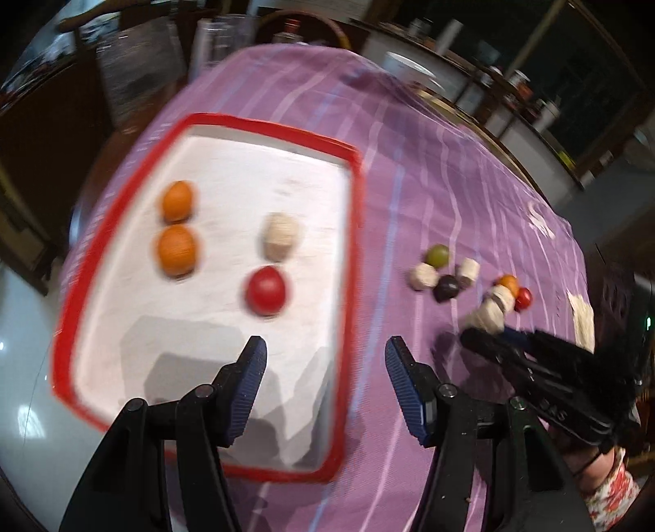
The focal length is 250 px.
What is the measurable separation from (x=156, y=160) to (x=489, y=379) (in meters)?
0.405

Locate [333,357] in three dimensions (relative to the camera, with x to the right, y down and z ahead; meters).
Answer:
(0.005, 0.060, 0.176)

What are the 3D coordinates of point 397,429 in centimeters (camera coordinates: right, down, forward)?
(5.6, 12.2, 16.6)

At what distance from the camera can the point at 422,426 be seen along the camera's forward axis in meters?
0.064

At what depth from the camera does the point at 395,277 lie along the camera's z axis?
0.739ft

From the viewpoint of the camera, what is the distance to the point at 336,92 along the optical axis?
0.325m

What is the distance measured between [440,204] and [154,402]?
358 millimetres

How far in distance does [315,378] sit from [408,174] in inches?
10.58

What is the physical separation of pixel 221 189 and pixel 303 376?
7.03 inches

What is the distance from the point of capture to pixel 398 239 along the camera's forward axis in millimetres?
245

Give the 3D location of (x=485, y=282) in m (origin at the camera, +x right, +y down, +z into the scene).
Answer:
(0.196, 0.009, 0.265)

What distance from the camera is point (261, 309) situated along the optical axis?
164 millimetres

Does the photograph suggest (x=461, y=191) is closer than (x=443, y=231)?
No

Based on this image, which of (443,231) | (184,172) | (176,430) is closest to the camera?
(176,430)

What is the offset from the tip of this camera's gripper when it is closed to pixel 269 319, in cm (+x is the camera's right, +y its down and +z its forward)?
(-4.1, -0.3, 4.6)

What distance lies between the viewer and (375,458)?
15.2 cm

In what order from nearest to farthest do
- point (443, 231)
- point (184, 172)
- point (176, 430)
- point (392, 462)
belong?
point (176, 430)
point (392, 462)
point (184, 172)
point (443, 231)

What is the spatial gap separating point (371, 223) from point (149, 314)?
0.214m

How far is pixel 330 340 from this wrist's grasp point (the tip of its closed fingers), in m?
0.054

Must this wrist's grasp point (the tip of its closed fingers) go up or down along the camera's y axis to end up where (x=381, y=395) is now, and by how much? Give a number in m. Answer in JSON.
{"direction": "down", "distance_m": 0.058}

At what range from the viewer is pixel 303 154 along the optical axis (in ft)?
0.851

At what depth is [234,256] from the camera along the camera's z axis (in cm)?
18.9

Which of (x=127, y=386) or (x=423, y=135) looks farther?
(x=423, y=135)

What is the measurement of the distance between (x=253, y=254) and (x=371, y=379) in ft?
0.443

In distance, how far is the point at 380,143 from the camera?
312 millimetres

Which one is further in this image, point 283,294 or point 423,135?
point 423,135

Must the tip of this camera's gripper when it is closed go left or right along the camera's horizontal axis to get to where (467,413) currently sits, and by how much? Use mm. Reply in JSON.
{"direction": "right", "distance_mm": 43}
